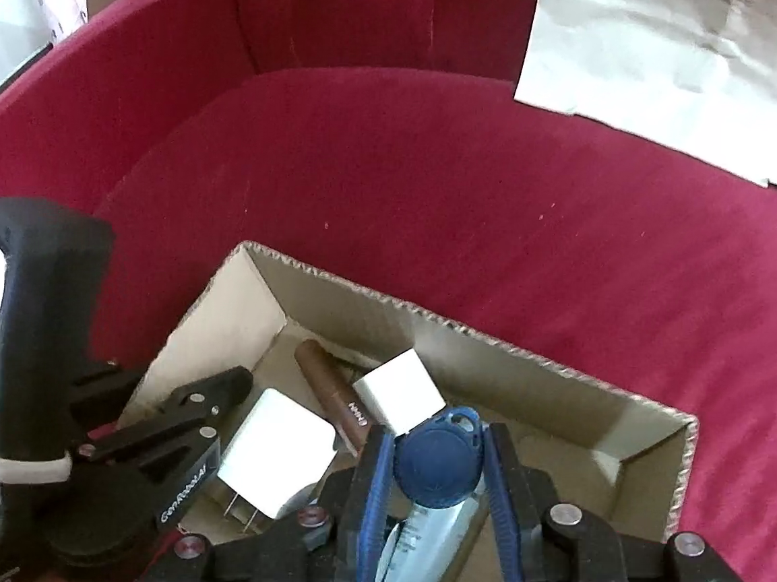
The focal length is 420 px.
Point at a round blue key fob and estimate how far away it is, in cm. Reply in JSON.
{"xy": [439, 462], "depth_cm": 11.7}
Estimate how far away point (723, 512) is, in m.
0.165
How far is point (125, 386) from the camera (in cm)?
14.9
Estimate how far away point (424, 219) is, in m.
0.264
